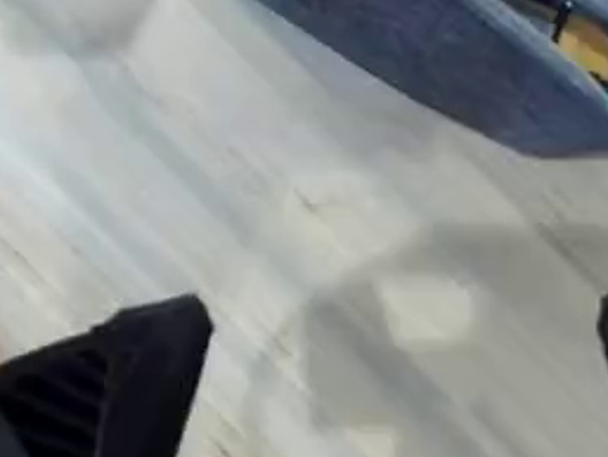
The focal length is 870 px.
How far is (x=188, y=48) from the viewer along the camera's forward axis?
0.46m

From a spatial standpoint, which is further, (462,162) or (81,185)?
(81,185)

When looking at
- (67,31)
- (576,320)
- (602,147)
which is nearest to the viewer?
(602,147)

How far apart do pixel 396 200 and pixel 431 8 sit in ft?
0.38

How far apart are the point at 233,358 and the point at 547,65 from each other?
0.731 ft

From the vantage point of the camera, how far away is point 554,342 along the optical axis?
0.43 metres

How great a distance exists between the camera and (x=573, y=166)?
1.411 ft

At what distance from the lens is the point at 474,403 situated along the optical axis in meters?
0.44

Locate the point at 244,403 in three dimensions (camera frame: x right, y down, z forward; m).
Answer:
(-0.031, 0.093, 0.460)

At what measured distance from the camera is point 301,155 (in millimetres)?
451

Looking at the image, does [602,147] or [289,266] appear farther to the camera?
[289,266]

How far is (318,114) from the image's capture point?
44.9 centimetres

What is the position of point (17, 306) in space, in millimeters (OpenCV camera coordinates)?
(-150, 42, 476)

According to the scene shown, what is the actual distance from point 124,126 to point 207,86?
0.158 feet

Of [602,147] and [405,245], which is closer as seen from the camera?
[602,147]

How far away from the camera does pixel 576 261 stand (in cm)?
43.2

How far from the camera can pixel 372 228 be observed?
0.45m

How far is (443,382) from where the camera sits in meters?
0.44

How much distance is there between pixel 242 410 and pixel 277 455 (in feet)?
0.10

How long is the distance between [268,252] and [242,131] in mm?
64

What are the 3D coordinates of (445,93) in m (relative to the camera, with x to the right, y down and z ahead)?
(0.067, -0.063, 0.402)

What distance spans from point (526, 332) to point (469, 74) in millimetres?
142

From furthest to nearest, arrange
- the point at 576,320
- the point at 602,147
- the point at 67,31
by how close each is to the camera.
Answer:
the point at 67,31 → the point at 576,320 → the point at 602,147
